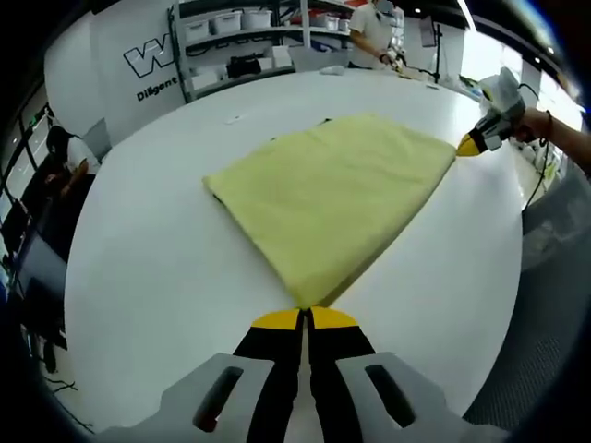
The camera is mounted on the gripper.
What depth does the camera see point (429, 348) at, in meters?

Around 0.098 meters.

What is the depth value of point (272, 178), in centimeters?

Maybe 22.0 centimeters.

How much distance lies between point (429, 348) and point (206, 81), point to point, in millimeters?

Roughly 2220 millimeters.

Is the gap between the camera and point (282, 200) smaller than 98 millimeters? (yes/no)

No.

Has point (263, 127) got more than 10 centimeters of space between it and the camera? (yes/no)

Yes.

